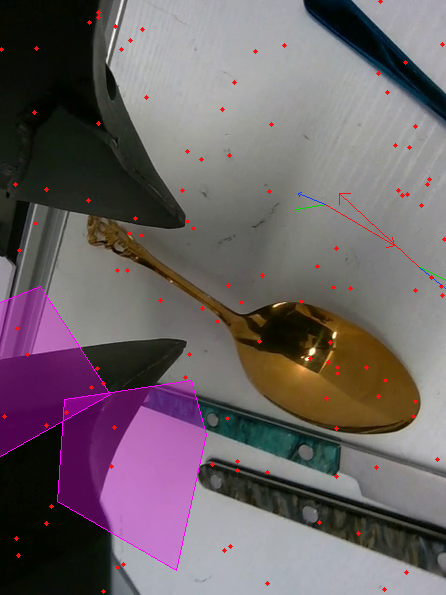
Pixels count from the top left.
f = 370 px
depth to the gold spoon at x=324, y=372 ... 13.0 cm
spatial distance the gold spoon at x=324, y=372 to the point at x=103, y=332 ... 15.0 cm
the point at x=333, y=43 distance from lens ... 13.5 cm
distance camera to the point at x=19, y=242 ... 29.0 cm
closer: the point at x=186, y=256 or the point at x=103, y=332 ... the point at x=186, y=256
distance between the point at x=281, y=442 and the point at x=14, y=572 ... 13.2 cm
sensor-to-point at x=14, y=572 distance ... 3.0 cm
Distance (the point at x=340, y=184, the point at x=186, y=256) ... 8.2 cm
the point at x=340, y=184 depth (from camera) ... 13.6 cm
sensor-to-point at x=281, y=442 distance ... 14.9 cm
